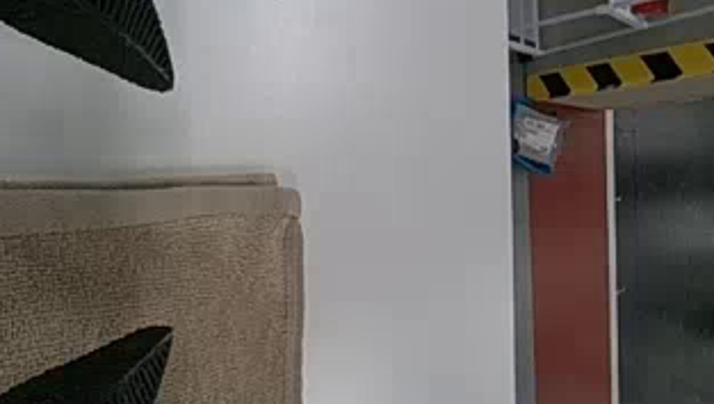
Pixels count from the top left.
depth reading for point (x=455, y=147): 0.4 meters
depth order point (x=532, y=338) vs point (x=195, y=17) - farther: Point (x=532, y=338)
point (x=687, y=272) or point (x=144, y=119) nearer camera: Point (x=144, y=119)
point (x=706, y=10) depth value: 1.5 meters
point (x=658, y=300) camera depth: 3.3 meters
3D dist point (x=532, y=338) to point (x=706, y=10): 1.4 meters
